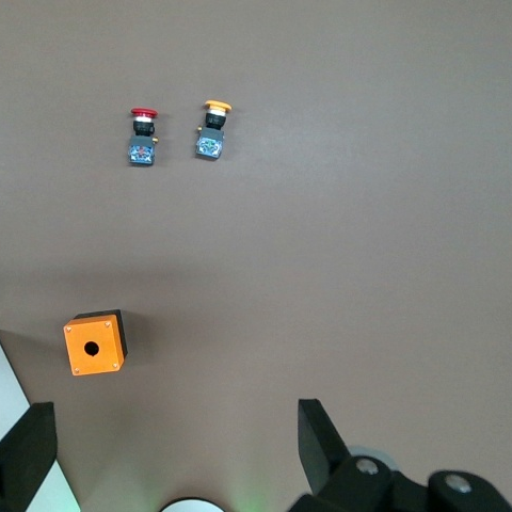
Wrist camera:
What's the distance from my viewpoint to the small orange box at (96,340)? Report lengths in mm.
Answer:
Seen from the camera, the small orange box at (96,340) lies at a depth of 602 mm.
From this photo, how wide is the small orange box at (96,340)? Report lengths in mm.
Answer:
The breadth of the small orange box at (96,340) is about 84 mm.
